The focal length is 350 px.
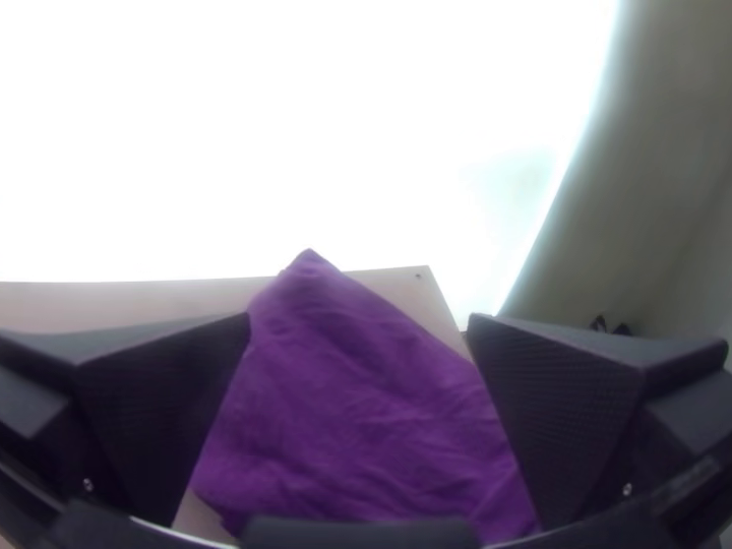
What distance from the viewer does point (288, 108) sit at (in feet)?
1.32

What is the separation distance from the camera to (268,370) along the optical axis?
0.713 feet

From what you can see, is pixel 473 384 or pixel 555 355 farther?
pixel 473 384

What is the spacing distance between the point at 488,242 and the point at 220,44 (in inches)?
22.45

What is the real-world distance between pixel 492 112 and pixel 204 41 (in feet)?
1.36

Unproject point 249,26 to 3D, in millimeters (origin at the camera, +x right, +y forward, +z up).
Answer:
(-138, 316, 285)

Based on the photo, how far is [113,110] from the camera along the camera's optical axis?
33.4 cm

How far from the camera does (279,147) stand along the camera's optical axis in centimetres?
43.9

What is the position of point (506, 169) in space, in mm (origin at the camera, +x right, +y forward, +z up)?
(240, 538, 173)

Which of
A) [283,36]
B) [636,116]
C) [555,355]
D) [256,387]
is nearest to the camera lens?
[555,355]

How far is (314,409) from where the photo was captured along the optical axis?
0.683 feet

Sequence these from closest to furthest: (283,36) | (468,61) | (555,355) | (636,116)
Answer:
(555,355), (283,36), (468,61), (636,116)

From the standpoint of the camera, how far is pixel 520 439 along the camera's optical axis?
76 millimetres

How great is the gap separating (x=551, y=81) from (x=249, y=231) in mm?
538

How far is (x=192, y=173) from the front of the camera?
0.43m

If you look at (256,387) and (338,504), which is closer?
(338,504)

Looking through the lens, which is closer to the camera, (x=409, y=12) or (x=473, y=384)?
(x=473, y=384)

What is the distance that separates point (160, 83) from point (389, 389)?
428 mm

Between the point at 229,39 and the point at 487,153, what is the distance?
1.359ft

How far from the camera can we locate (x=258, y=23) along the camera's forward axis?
1.038ft

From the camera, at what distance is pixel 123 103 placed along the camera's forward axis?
33.3cm

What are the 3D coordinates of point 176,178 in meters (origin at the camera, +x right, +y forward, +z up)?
(-0.270, 0.429, 0.130)

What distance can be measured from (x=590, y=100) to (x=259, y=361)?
0.63 meters
